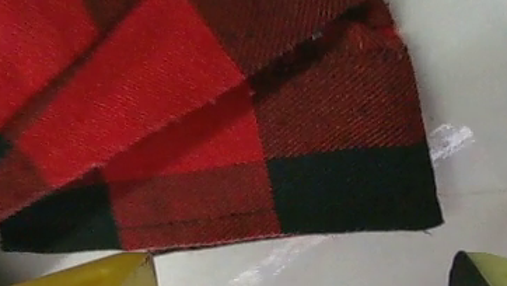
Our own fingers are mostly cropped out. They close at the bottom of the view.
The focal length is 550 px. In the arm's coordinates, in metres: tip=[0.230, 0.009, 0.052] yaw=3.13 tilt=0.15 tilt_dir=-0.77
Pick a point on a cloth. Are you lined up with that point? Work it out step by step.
Cloth: at (273, 154)
Going straight down, the gripper lands at: (321, 188)
Offset right in the image ~ -0.011 m
Offset up in the image ~ 0.008 m
Image right, in the arm's axes = (cos(yaw), sin(yaw)) = (cos(3.13), sin(3.13)) = (-1.000, 0.012)
Image up, in the arm's axes = (-sin(yaw), cos(yaw)) = (-0.012, -1.000)
Move = offset right * image right + offset up * image up = -0.011 * (-1.000, 0.012) + 0.008 * (-0.012, -1.000) = (0.011, -0.008) m
Target = tip + move = (0.230, 0.009) + (0.011, -0.008) = (0.241, 0.001) m
Distance to move = sqrt(0.011**2 + (-0.008)**2) = 0.014 m
Lined up (within 0.02 m)? 0.014 < 0.02, so yes
